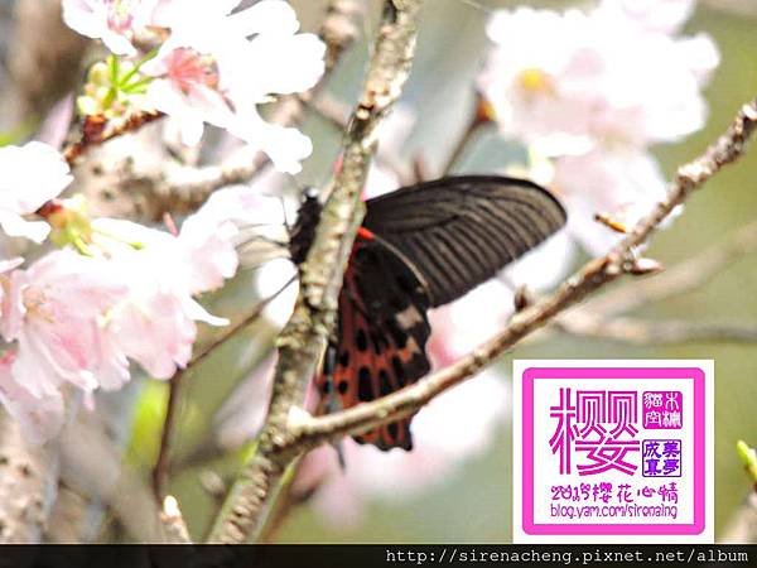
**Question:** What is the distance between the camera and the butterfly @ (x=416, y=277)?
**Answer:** Around 44.8 centimetres

